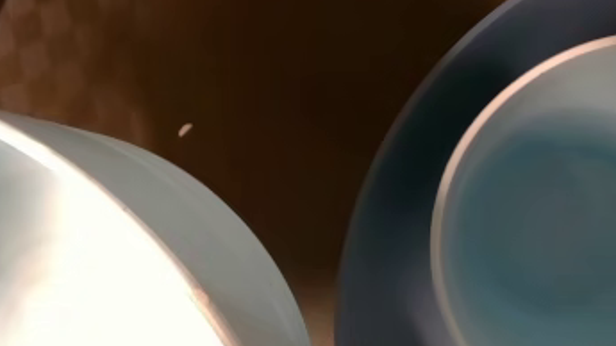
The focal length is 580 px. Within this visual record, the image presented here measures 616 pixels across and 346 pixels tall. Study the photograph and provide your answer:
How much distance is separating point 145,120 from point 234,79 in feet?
0.120

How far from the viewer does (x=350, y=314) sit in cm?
15.0

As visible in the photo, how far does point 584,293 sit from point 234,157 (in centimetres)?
12.4

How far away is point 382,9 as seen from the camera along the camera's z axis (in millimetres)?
200

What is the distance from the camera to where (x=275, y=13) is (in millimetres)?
208

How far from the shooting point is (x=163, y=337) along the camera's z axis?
126 millimetres

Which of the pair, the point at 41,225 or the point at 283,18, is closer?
the point at 41,225

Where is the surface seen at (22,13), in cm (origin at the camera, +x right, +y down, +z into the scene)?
(-11.0, -6.1, 22.8)

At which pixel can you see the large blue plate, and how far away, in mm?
(381, 241), 157 mm

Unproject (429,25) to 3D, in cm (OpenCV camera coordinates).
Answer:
(4.1, -4.9, 19.7)

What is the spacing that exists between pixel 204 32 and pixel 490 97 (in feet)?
0.355

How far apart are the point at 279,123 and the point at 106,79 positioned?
69 mm

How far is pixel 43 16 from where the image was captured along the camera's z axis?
22.6 cm

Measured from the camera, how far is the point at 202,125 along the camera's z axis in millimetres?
210

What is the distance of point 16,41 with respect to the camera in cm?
22.7

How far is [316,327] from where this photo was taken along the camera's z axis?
0.196 metres

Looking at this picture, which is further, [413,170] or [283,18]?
[283,18]

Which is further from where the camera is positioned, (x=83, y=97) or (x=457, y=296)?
(x=83, y=97)
